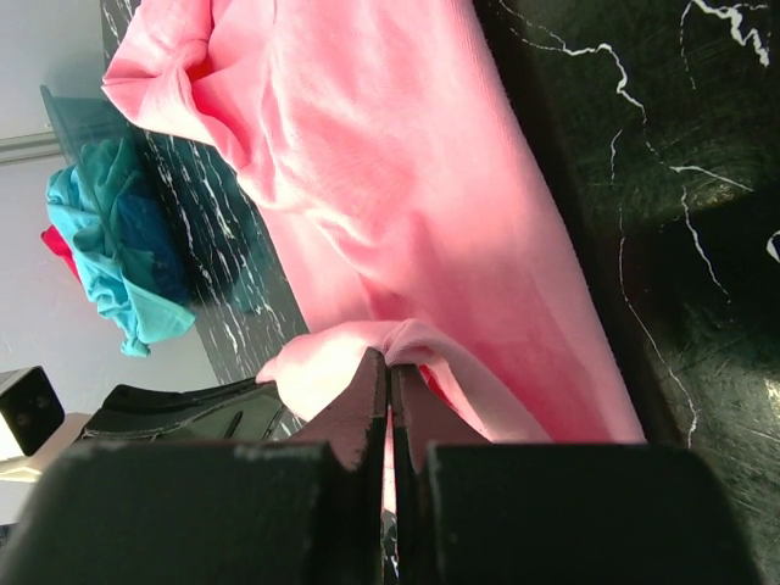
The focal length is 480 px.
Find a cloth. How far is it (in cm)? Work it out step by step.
Position in the image: (115, 271)
Edges: (80, 156), (150, 342)
Span in pixels = sqrt((150 - 80)**2 + (342 - 156)**2) = 199 px
Physical span ~ 25.0 cm
Depth = focal length * physical span / span in pixels = 480 * 25.0 / 199 = 60.3 cm
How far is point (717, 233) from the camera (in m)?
0.107
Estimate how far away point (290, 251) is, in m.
0.302
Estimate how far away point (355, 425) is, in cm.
8.7
